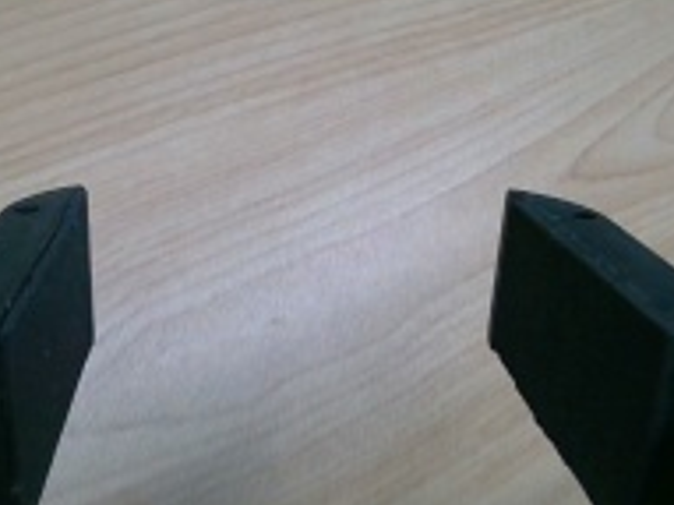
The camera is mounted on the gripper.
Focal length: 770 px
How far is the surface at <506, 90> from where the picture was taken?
~8 in

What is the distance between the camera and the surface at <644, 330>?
~3 in

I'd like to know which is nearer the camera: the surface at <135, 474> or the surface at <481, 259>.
The surface at <135, 474>

